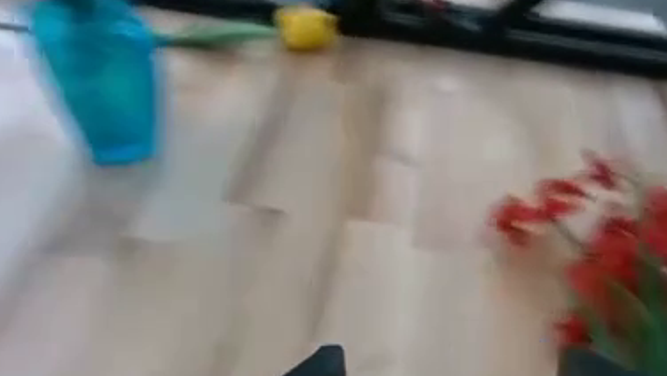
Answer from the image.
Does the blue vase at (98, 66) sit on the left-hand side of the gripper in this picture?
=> Yes
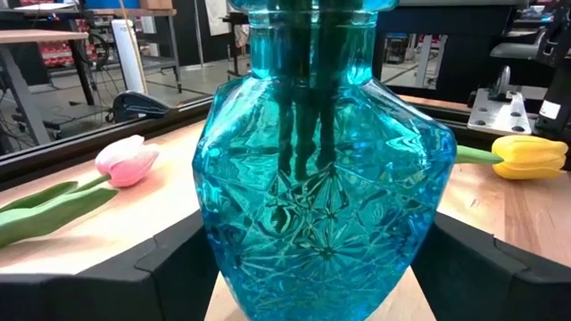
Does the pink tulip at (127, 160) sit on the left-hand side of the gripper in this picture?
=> Yes
